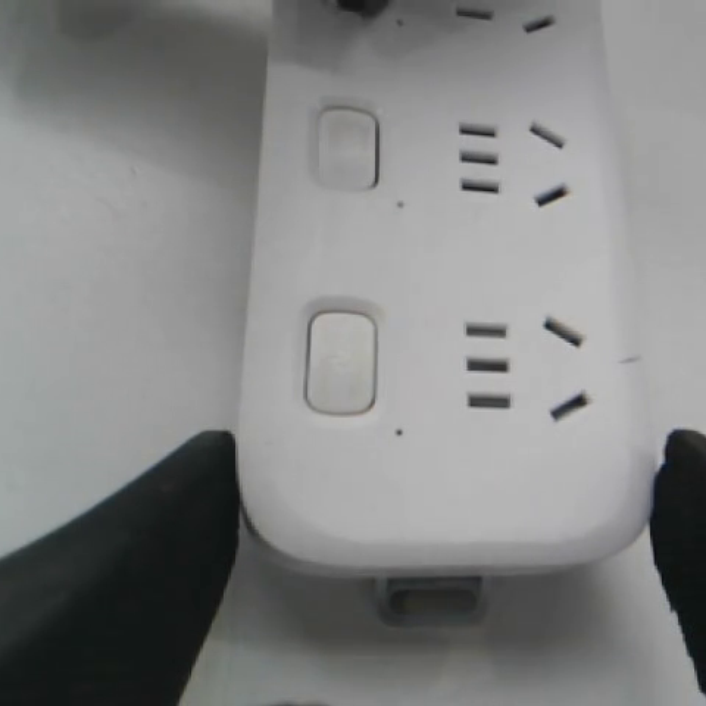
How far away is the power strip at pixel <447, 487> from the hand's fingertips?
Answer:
about 18 millimeters
